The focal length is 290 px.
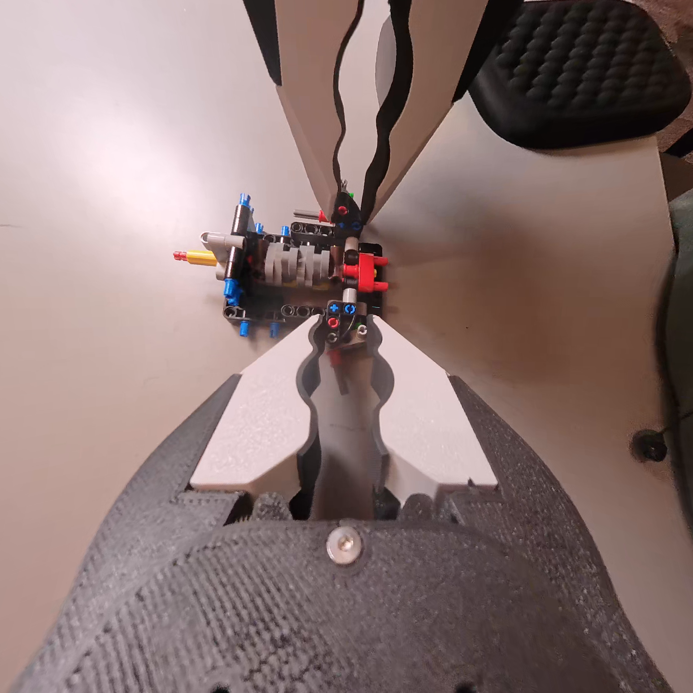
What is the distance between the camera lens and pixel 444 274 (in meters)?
0.191

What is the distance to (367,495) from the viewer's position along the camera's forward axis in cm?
15.5

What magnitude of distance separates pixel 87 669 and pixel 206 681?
0.63 inches

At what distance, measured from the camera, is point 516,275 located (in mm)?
197

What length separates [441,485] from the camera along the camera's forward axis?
2.50 inches

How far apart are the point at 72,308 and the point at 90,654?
0.587 feet

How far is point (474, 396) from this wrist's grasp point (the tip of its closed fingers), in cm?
8.1

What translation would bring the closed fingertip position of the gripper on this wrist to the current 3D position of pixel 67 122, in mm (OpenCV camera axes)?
(-178, -129, 33)

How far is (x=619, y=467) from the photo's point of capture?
0.173 m

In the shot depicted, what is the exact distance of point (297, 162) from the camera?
7.81 inches

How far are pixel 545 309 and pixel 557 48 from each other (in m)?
0.209

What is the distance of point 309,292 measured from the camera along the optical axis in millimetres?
170

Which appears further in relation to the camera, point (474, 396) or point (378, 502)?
point (378, 502)

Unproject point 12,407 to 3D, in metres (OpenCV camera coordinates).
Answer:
(-0.167, 0.030, 0.145)

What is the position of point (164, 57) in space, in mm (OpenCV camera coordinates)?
(-129, -204, 206)

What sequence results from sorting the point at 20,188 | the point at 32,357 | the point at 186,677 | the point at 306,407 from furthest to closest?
the point at 20,188
the point at 32,357
the point at 306,407
the point at 186,677

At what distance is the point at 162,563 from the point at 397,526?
4.1 centimetres

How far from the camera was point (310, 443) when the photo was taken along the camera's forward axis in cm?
7.3

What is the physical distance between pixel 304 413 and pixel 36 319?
6.91 inches

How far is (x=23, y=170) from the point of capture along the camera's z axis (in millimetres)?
175

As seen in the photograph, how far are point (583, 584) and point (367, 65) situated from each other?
0.314 m

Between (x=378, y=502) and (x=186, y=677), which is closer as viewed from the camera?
(x=186, y=677)

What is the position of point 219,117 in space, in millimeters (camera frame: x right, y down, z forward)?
(-87, -158, 200)

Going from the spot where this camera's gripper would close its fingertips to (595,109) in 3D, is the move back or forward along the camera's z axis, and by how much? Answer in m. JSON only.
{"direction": "forward", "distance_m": 0.059}

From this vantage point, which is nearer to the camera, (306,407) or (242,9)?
(306,407)

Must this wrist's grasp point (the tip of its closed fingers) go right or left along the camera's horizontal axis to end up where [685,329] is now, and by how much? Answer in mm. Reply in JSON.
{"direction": "right", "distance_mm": 229}

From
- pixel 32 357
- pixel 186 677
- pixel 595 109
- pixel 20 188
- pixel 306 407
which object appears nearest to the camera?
pixel 186 677
